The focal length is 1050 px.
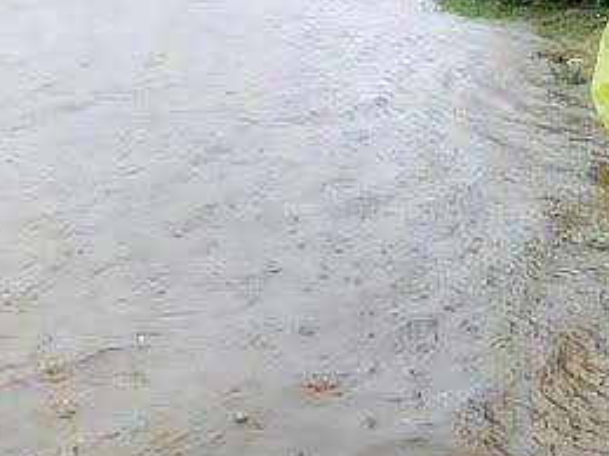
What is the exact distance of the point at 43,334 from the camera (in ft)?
10.4

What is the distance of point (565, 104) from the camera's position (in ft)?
20.0

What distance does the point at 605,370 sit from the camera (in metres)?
2.83

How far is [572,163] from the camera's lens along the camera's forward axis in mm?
4883

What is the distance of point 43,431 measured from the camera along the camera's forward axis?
261cm

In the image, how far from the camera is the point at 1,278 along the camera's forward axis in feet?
11.9

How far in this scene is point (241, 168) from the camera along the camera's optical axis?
4968mm

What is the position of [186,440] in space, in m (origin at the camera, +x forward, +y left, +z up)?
(2.56, 0.28, -0.51)

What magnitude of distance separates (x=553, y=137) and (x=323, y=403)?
3.08 m

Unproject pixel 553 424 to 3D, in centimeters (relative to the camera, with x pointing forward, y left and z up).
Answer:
(257, -62, -49)

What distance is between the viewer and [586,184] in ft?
14.9

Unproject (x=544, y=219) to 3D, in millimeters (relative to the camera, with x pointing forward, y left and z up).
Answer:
(4109, -952, 32)

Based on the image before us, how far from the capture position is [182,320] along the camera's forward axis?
10.7 feet
